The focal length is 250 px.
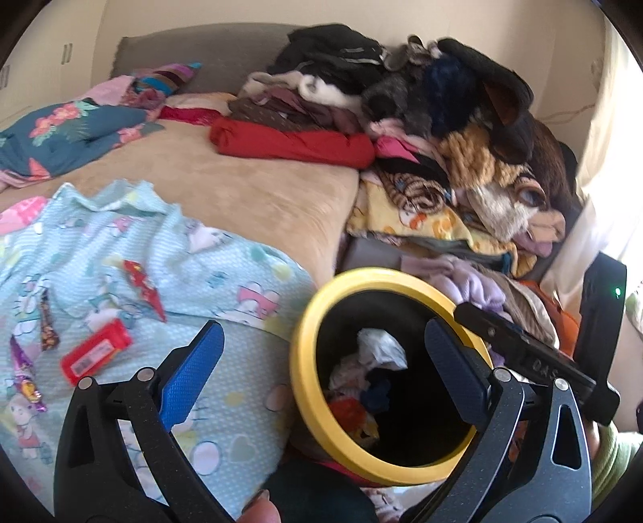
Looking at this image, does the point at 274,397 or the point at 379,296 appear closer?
the point at 274,397

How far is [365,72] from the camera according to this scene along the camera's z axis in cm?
66.7

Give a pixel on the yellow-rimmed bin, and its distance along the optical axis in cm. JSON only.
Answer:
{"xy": [299, 386], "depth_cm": 18.0}

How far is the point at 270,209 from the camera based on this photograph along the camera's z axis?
1.512ft

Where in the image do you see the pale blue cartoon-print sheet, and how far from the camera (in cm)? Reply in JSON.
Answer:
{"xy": [133, 257], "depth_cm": 26.7}

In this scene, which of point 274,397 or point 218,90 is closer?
point 274,397

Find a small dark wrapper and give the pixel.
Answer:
(48, 326)

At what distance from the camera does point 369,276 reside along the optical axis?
31.3cm

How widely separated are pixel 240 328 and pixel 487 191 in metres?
0.801

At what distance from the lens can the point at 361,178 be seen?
83.9 cm

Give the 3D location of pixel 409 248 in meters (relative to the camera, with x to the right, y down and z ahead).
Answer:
(0.311, -0.028, 0.840)

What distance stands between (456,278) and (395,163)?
41.6 centimetres

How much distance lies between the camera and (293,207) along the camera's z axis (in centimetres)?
48.2

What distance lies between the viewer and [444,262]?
69.9 centimetres

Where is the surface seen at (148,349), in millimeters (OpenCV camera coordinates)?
(-176, 95, 193)

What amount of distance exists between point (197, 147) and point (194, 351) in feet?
2.558

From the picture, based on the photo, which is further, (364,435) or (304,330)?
(364,435)

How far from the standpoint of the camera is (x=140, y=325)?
0.202m

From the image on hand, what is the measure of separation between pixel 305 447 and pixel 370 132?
33.48 inches

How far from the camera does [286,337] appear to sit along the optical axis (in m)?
0.266
